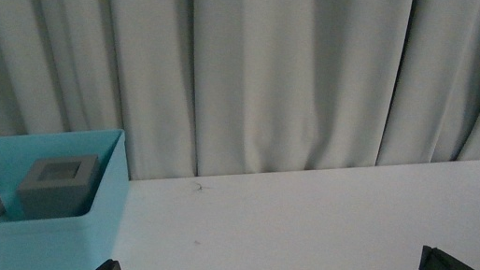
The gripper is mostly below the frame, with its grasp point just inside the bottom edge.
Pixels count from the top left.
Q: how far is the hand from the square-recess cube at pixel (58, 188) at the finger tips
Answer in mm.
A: 449
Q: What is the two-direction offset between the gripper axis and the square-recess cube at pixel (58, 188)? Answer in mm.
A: 229 to the left and 185 down
